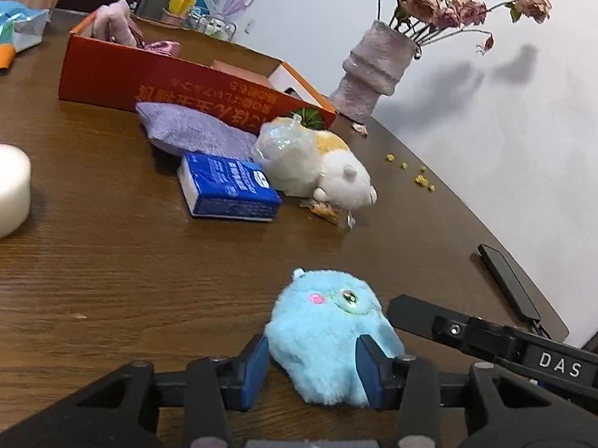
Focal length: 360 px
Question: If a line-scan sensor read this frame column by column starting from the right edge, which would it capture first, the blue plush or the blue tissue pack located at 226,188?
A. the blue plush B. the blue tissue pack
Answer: A. the blue plush

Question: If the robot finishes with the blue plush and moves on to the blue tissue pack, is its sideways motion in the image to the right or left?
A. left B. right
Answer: A. left

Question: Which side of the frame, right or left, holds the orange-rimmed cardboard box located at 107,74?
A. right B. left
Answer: B. left

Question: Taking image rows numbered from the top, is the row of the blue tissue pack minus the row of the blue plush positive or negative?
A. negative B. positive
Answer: A. negative

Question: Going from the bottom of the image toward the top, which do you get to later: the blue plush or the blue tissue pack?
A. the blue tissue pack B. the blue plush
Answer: A. the blue tissue pack

